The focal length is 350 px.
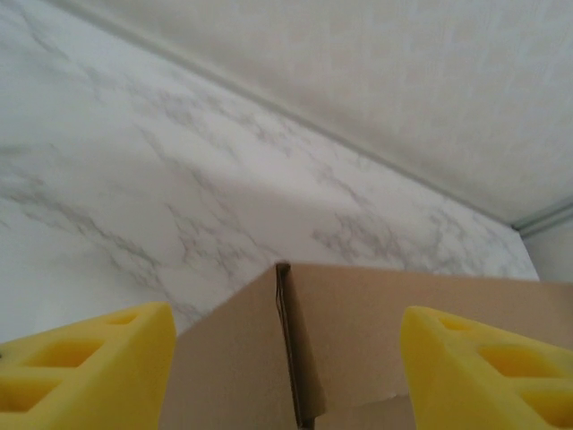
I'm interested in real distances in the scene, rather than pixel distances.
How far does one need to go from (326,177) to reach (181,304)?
0.816 ft

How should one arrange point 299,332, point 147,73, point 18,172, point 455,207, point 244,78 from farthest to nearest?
point 455,207 > point 244,78 > point 147,73 > point 18,172 > point 299,332

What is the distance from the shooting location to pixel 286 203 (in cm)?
37.8

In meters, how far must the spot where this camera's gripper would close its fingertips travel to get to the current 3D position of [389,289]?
0.066

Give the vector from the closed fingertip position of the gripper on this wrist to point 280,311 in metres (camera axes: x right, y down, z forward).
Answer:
(-0.003, 0.003, 0.023)

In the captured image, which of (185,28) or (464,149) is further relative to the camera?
(464,149)

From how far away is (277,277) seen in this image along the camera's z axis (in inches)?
4.80

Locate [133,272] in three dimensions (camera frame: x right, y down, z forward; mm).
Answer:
(-110, 43, 253)

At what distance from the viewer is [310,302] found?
118 mm

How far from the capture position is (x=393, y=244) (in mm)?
453

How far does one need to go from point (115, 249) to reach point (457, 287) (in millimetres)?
225

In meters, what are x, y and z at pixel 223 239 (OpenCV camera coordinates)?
(-0.055, 0.023, 0.310)

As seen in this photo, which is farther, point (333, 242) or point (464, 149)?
point (464, 149)

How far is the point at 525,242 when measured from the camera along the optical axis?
760 millimetres

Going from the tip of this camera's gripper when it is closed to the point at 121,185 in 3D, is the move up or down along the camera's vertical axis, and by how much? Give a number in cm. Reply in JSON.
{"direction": "up", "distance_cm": 5.2}

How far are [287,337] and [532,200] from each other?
2.541 feet

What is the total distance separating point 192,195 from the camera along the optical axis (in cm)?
31.6

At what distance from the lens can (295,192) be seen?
395mm

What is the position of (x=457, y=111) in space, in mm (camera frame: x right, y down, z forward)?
(250, -148, 504)

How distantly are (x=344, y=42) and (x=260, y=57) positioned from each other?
3.99 inches

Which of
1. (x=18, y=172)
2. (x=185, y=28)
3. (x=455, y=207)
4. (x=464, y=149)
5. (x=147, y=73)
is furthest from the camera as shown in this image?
(x=455, y=207)

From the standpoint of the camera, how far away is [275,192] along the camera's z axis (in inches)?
14.85

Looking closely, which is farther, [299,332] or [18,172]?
[18,172]

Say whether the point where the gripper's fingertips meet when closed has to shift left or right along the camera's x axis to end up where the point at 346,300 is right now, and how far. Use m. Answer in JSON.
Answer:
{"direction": "right", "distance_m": 0.021}

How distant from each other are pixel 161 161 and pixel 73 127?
2.85 inches

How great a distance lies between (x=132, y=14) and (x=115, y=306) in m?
0.319

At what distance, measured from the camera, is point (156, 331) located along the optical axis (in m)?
0.083
